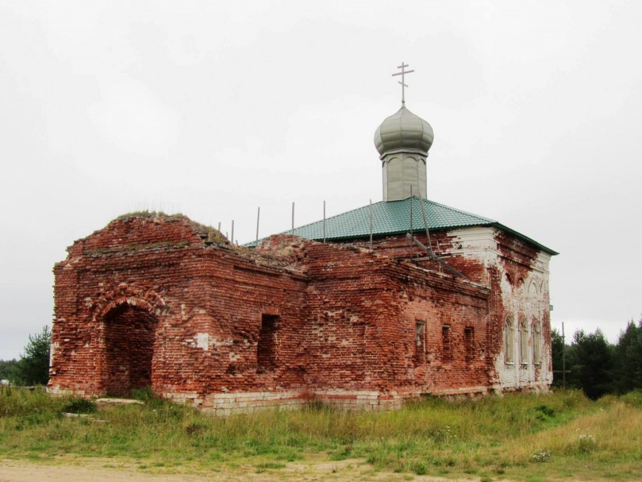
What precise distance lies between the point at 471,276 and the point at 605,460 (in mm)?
11274

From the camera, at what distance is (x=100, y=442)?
1023 cm

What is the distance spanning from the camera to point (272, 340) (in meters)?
14.7

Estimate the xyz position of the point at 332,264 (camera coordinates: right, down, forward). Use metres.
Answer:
(0.26, 0.51, 15.45)

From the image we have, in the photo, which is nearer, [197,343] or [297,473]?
[297,473]

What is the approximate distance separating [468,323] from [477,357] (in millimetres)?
1041

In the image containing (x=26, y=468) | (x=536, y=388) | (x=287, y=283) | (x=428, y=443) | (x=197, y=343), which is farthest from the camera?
(x=536, y=388)

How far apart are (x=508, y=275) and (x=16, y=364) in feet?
56.6

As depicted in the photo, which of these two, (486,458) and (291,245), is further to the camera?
(291,245)

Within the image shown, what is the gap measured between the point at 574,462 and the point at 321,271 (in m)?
7.50

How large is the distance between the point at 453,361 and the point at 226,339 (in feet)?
21.8

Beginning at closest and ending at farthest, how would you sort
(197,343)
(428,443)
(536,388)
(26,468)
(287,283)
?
(26,468) → (428,443) → (197,343) → (287,283) → (536,388)

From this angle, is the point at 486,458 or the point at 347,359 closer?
the point at 486,458

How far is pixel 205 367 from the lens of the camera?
495 inches

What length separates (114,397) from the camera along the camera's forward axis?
1333 centimetres

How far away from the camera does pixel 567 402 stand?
831 inches

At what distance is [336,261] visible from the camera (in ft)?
50.6

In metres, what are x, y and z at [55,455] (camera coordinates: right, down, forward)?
(-3.53, 2.85, 9.34)

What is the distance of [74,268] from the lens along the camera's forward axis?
14.5 m

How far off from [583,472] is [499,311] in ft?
39.7

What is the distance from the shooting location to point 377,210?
24.0m

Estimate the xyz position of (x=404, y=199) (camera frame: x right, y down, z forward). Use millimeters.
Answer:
(2928, -1449, 24804)

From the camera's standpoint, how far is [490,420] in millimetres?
14191
